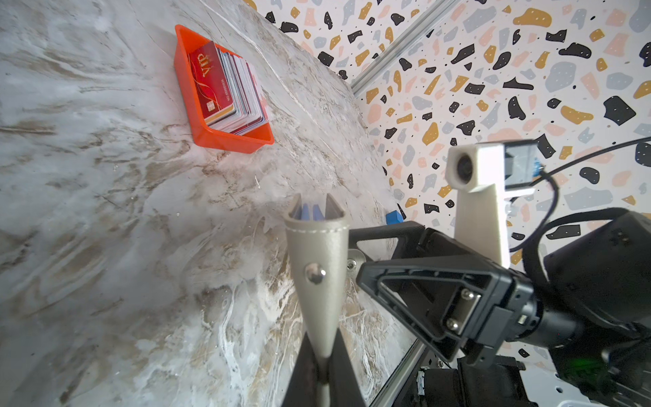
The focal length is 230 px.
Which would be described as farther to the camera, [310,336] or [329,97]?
[329,97]

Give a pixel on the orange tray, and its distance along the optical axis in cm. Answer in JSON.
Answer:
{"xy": [197, 130], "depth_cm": 24.6}

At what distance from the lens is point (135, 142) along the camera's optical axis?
0.22m

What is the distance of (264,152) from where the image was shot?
34.2 cm

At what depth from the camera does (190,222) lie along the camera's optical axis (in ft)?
0.74

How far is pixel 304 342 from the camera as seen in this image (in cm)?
8.6

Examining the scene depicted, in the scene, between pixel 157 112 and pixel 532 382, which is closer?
pixel 157 112

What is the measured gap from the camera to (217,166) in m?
0.27

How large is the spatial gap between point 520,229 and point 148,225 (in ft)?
2.48

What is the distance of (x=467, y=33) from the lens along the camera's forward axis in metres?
0.62

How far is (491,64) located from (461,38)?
0.11 meters

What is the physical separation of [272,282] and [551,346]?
0.26 m

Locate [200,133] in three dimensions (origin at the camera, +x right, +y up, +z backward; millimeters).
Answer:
(-128, 80, -243)

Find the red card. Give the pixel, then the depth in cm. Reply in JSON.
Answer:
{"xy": [211, 80], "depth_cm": 26.6}

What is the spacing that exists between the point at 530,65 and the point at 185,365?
84.4 centimetres

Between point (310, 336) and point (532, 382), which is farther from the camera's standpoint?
point (532, 382)

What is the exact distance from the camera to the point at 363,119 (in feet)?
2.44

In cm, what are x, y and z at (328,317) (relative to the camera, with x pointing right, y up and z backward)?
(0.2, -3.0, -7.2)

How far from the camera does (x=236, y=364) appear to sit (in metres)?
0.21
